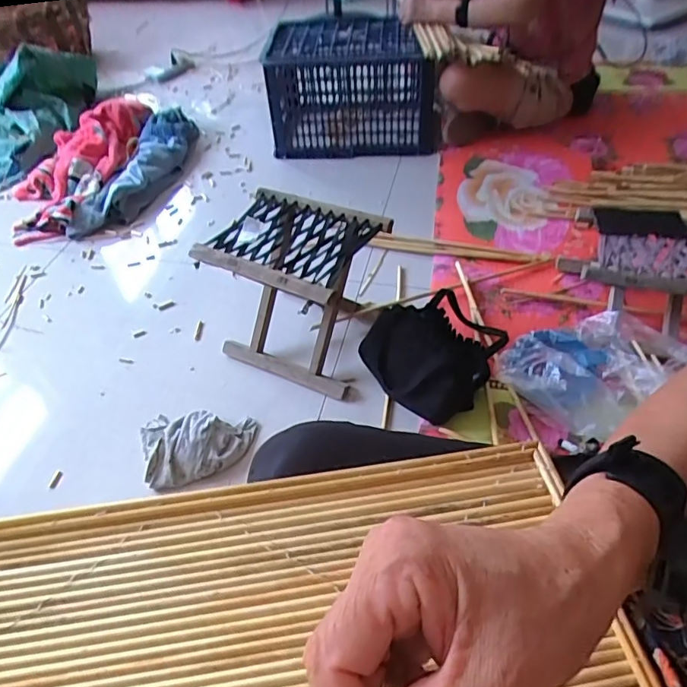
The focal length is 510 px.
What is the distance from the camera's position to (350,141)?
150.0cm

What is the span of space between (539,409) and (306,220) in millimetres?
516

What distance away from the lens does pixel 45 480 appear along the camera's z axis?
874 millimetres

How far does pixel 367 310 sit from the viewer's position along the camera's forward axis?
1080mm

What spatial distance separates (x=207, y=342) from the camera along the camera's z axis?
1.048 m

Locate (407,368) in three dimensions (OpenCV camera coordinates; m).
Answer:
(0.106, 0.042, 0.849)

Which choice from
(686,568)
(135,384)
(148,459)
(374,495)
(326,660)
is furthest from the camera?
(135,384)

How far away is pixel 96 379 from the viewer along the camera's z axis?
3.375ft

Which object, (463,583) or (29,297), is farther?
(29,297)

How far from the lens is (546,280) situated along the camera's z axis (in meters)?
1.115

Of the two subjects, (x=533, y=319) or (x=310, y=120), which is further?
(x=310, y=120)

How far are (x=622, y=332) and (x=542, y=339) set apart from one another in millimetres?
128

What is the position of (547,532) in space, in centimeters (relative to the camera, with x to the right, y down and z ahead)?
(8.3, 7.7, 20.9)

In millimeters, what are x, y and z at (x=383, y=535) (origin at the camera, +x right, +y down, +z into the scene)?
(14, 69, 185)

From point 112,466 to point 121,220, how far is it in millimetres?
721

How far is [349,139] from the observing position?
148.5 centimetres

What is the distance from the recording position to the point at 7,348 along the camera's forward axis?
107.8cm

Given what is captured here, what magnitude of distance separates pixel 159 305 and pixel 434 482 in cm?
94.0

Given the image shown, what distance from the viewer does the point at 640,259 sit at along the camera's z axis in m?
0.921

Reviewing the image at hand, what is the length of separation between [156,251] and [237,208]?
24.3 cm

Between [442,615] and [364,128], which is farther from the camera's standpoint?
[364,128]

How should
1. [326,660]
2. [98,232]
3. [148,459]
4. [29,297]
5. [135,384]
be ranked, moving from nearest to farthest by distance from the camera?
[326,660], [148,459], [135,384], [29,297], [98,232]

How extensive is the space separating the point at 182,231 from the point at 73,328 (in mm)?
374
